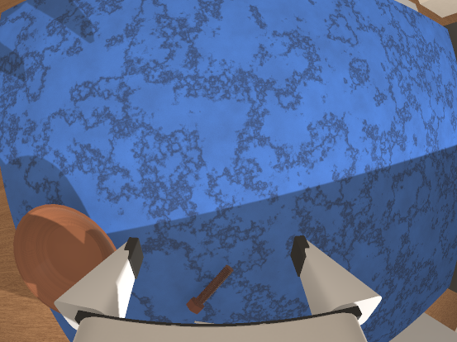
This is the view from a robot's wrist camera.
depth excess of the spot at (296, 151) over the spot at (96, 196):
50 millimeters.
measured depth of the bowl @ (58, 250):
213 millimeters.
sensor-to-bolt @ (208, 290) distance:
251 millimeters.
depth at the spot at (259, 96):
259 millimeters.
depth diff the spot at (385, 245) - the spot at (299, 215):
52 millimeters.
